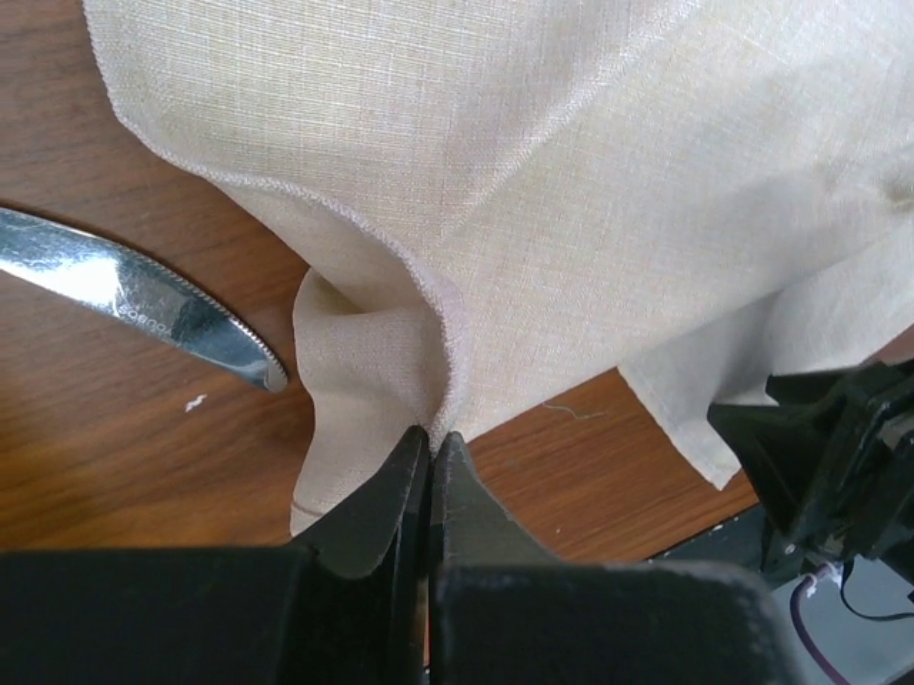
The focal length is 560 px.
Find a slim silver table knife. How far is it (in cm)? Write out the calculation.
Position in the image: (129, 293)
Edge pixels: (130, 324), (158, 262)
Size in the image = sqrt((158 - 130)^2 + (324 - 262)^2) = 68 px
Physical size: about 2.2 cm
Depth = focal length * physical size / size in the image = 560 * 2.2 / 68 = 18.1 cm
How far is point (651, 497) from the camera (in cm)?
33.8
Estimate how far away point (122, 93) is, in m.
0.144
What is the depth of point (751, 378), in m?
0.315
